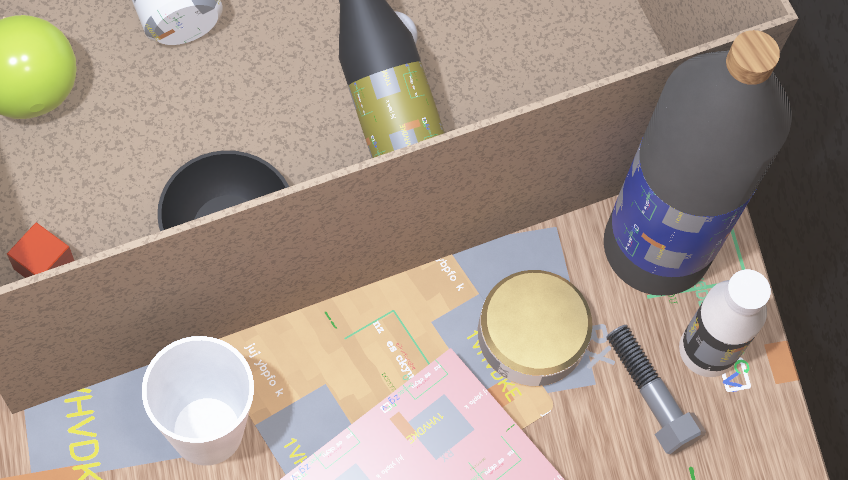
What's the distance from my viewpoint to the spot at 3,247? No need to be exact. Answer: roughly 1.3 m
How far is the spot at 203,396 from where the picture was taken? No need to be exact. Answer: roughly 1.2 m
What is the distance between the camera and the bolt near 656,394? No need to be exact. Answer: roughly 1.2 m
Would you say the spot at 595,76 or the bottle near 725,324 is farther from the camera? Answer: the spot at 595,76
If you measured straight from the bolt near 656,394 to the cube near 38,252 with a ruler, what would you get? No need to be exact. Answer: roughly 0.5 m
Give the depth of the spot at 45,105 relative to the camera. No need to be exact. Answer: roughly 1.3 m
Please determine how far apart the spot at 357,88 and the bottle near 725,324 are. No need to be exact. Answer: roughly 0.3 m
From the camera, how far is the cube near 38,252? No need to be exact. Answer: roughly 1.2 m
